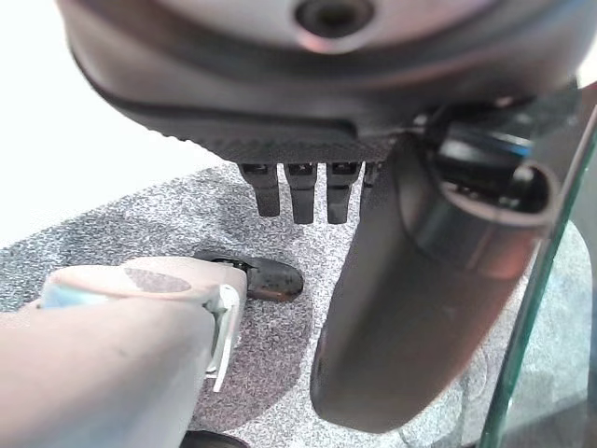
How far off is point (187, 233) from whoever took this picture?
47.0 cm.
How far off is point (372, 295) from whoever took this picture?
6.6 cm.
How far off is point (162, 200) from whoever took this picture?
46.4 cm.
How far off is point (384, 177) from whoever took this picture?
6.4 cm.
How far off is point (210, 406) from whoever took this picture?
46.4 cm.
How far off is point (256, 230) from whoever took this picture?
49.5 cm.
